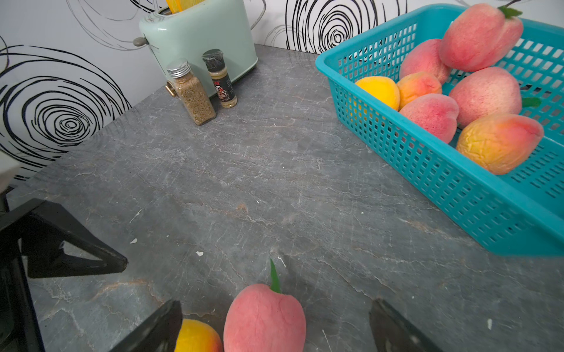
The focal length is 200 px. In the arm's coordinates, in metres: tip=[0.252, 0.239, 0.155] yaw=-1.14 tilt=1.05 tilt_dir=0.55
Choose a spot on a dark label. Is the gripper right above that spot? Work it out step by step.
Dark label: at (226, 94)
Going straight down, the gripper lands at: (304, 301)
Error right in the picture ≈ -0.146 m
Error up in the picture ≈ 0.369 m
Picture right, in the arm's axes = (cos(yaw), sin(yaw)) = (cos(-1.14), sin(-1.14)) = (0.418, -0.909)
Picture up, in the arm's axes = (-sin(yaw), cos(yaw)) = (0.909, 0.418)
Move = error right * picture right + error up * picture up = -0.146 * (0.418, -0.909) + 0.369 * (0.909, 0.418) = (0.274, 0.287) m
Target = tip + move = (0.252, 0.239) + (0.274, 0.287) = (0.526, 0.526) m
Length of the move = sqrt(0.274^2 + 0.287^2) = 0.397 m
Lined up (within 0.02 m)? 0.397 >= 0.02, so no
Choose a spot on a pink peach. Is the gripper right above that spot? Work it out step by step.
Pink peach: at (433, 110)
Going straight down, the gripper lands at: (304, 301)
Error right in the picture ≈ 0.180 m
Error up in the picture ≈ 0.188 m
Picture right, in the arm's axes = (cos(yaw), sin(yaw)) = (cos(-1.14), sin(-1.14)) = (0.418, -0.909)
Picture up, in the arm's axes = (-sin(yaw), cos(yaw)) = (0.909, 0.418)
Move = error right * picture right + error up * picture up = 0.180 * (0.418, -0.909) + 0.188 * (0.909, 0.418) = (0.246, -0.085) m
Target = tip + move = (0.252, 0.239) + (0.246, -0.085) = (0.498, 0.154) m
Length of the move = sqrt(0.246^2 + (-0.085)^2) = 0.260 m
Lined up (within 0.02 m)? 0.260 >= 0.02, so no
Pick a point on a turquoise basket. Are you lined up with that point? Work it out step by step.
Turquoise basket: at (508, 209)
Going straight down, the gripper lands at: (304, 301)
Error right in the picture ≈ 0.183 m
Error up in the picture ≈ 0.059 m
Picture right, in the arm's axes = (cos(yaw), sin(yaw)) = (cos(-1.14), sin(-1.14)) = (0.418, -0.909)
Picture up, in the arm's axes = (-sin(yaw), cos(yaw)) = (0.909, 0.418)
Move = error right * picture right + error up * picture up = 0.183 * (0.418, -0.909) + 0.059 * (0.909, 0.418) = (0.130, -0.142) m
Target = tip + move = (0.252, 0.239) + (0.130, -0.142) = (0.382, 0.097) m
Length of the move = sqrt(0.130^2 + (-0.142)^2) = 0.193 m
Lined up (within 0.02 m)? 0.193 >= 0.02, so no
